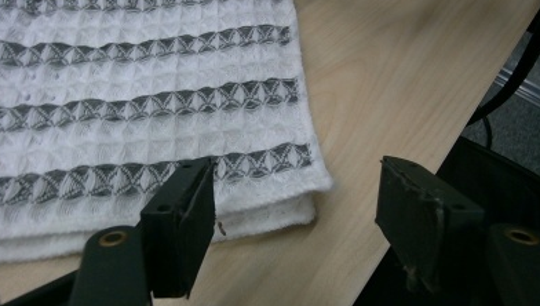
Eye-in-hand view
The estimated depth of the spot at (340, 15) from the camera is 17.7 cm.
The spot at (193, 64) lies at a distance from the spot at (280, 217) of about 8.6 cm.
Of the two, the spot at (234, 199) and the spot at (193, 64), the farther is the spot at (193, 64).
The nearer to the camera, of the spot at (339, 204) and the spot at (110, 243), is the spot at (110, 243).
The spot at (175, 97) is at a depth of 13.9 cm.
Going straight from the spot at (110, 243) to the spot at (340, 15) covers 17.0 cm.
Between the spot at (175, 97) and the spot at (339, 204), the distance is 8.8 cm.
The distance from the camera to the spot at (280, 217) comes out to 11.9 cm.
